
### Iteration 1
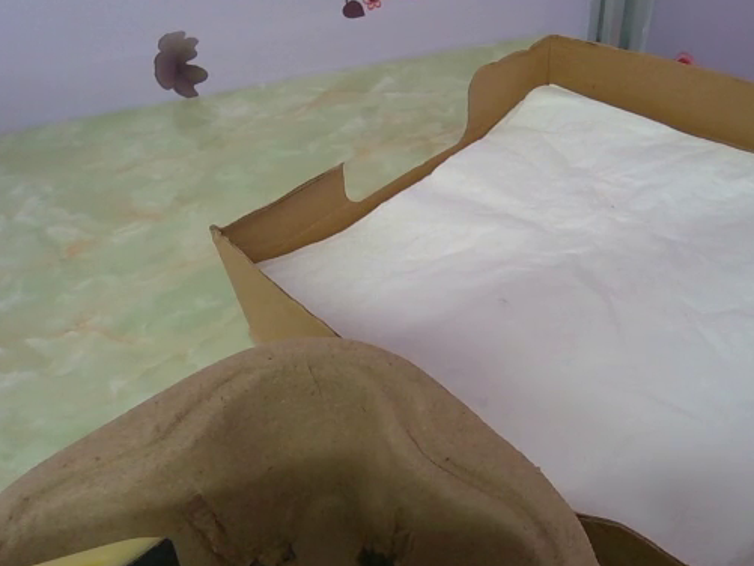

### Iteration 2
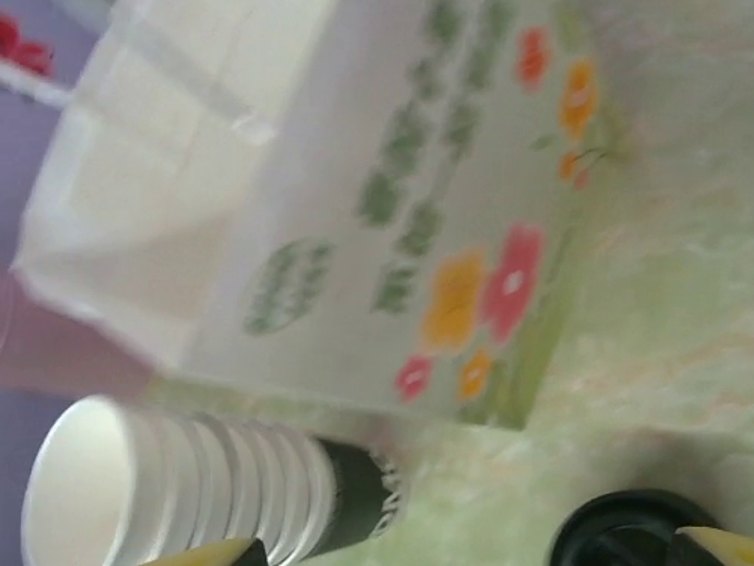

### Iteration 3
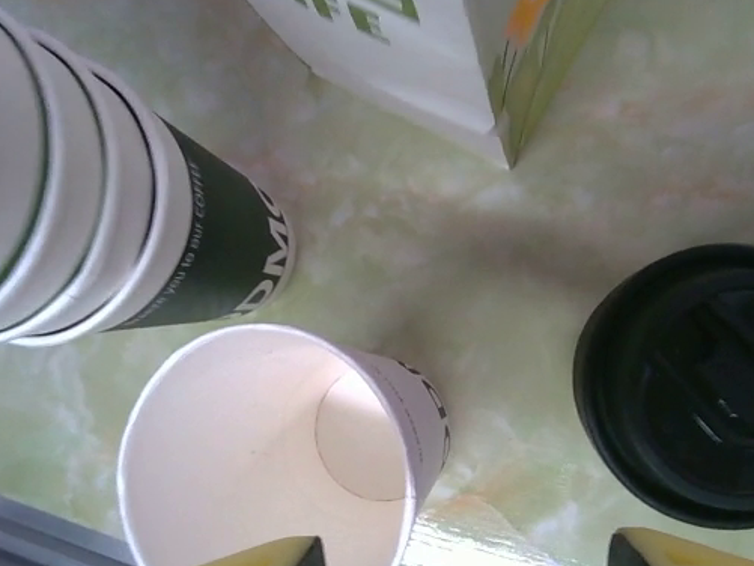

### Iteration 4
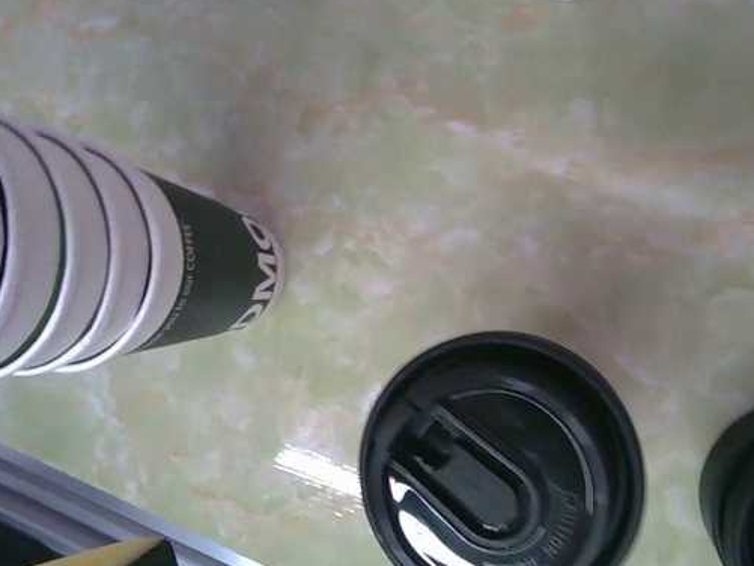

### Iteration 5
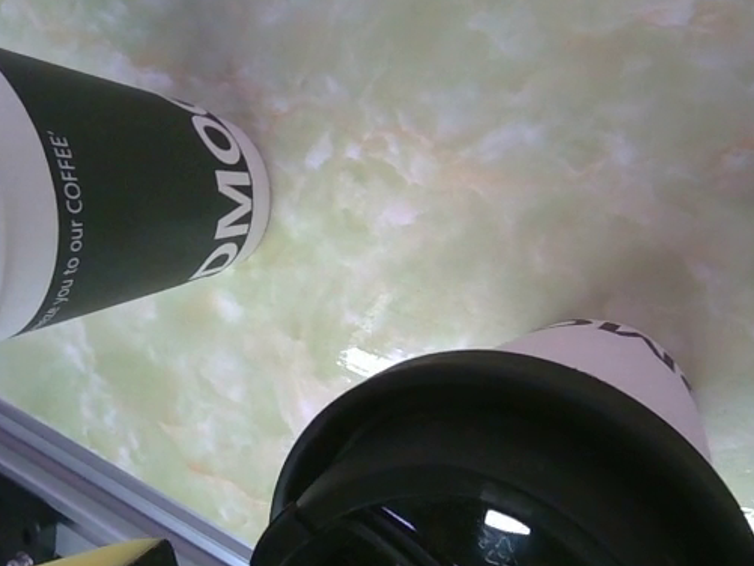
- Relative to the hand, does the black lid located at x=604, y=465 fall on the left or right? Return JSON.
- {"value": "right"}
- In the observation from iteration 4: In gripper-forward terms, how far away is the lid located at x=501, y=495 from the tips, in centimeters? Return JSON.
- {"value_cm": 6.1}
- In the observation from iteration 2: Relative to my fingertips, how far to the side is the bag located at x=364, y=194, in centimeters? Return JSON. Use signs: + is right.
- {"right_cm": -3.3}
